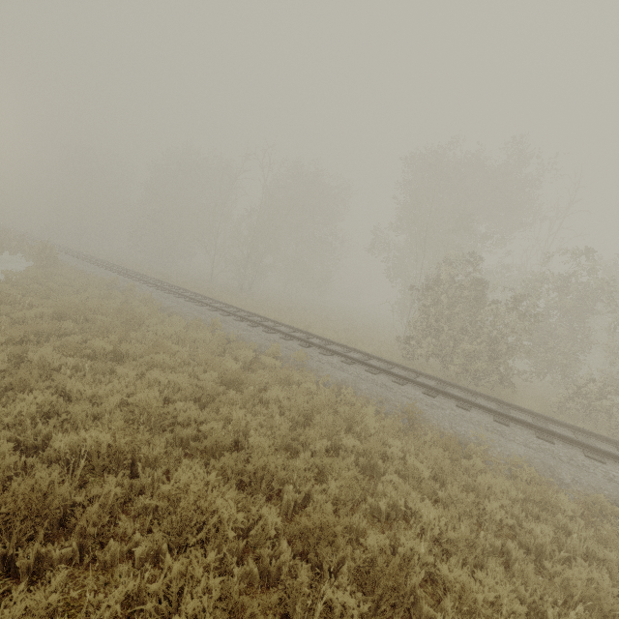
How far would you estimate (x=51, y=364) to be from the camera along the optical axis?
6.63 m

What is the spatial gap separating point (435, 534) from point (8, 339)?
1008 cm

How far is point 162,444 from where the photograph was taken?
15.9 feet

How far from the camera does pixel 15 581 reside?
299 cm

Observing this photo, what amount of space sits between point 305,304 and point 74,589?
2931cm

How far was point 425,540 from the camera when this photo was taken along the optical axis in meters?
4.43

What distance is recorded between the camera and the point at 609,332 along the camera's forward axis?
1355cm

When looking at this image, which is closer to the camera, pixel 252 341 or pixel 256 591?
pixel 256 591

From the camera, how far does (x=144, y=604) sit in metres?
2.90

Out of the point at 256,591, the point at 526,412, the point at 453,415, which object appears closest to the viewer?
the point at 256,591

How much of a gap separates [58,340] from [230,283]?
30.0 metres

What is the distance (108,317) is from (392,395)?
10511 mm

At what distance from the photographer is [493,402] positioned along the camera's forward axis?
33.7 feet

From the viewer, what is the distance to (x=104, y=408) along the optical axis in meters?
5.51

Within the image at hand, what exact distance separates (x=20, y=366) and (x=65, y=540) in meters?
4.91

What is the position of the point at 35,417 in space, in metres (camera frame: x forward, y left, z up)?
(5.16, 4.57, -1.80)

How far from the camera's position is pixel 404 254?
1067 inches

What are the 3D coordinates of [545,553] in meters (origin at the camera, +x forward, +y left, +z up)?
(4.64, -3.55, -3.66)

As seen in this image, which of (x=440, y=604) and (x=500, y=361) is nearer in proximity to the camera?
(x=440, y=604)

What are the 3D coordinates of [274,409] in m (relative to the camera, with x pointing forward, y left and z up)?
(7.05, 0.80, -2.28)

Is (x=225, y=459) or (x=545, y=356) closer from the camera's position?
(x=225, y=459)

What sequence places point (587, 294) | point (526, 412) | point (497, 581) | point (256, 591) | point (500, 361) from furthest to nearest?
point (587, 294), point (500, 361), point (526, 412), point (497, 581), point (256, 591)
